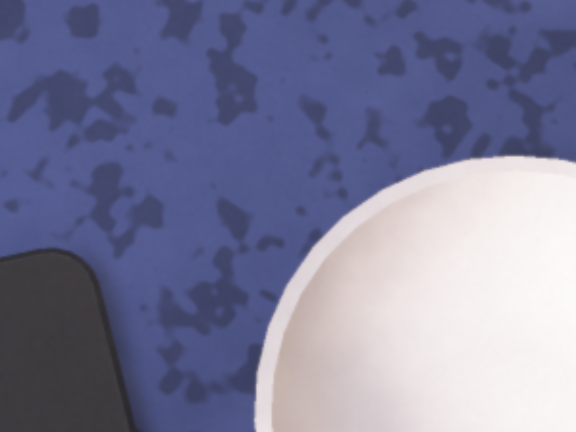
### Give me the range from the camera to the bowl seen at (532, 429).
411 millimeters

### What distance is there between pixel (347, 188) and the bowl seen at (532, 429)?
60 millimeters

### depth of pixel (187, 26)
433 millimeters

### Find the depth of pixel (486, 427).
410 millimeters

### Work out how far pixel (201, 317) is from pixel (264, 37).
61 millimeters

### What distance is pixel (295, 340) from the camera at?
393 millimeters

